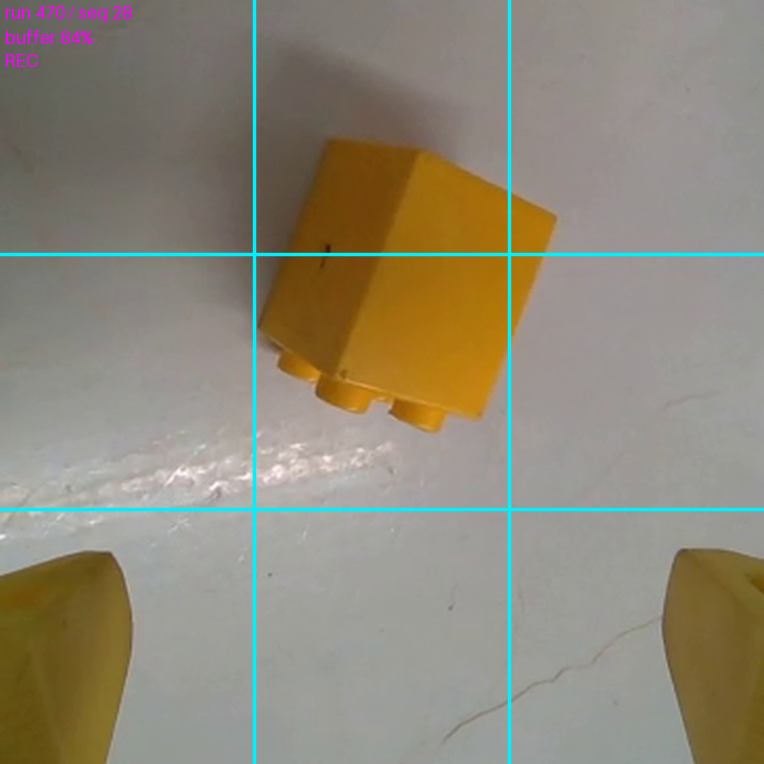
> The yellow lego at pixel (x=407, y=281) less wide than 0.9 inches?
no
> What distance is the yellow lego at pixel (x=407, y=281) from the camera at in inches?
5.1 inches
